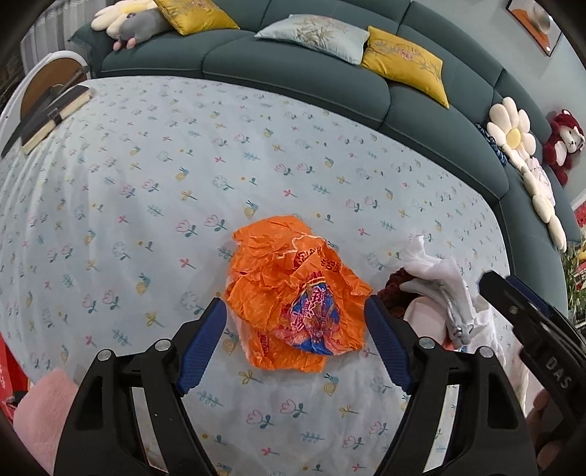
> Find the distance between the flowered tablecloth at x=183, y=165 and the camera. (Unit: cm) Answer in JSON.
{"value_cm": 24.5}
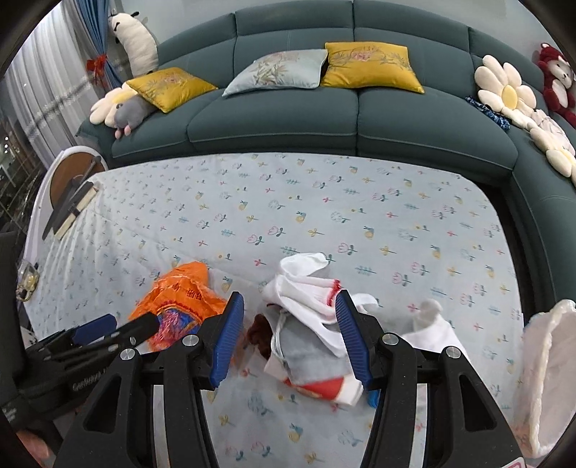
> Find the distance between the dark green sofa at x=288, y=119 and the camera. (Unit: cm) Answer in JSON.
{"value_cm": 70.1}
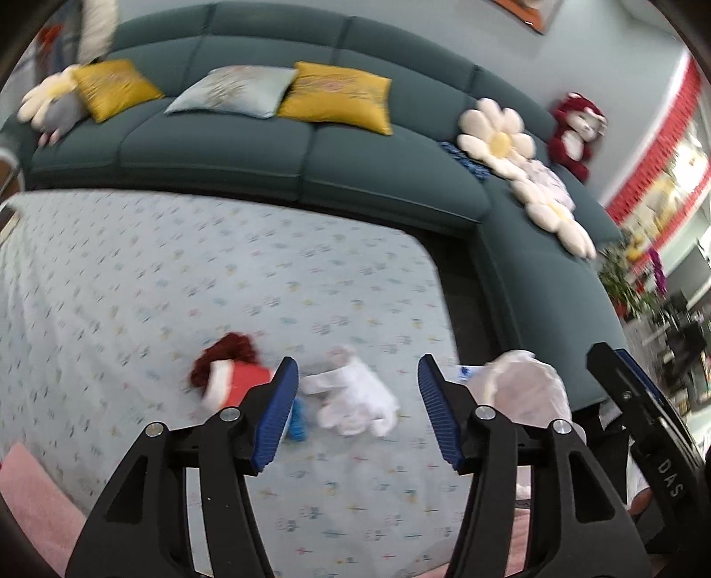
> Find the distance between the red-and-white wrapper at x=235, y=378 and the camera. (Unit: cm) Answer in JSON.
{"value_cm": 23.9}
